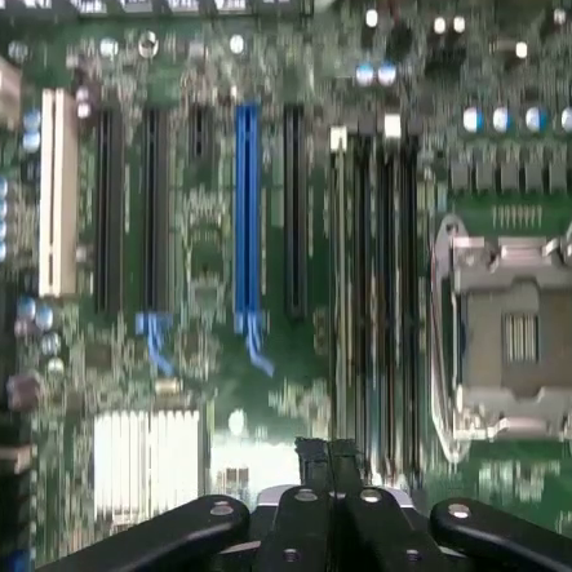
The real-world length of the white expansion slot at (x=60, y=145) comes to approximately 3.4in.
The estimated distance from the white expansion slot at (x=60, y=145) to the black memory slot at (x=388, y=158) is 5.5in.
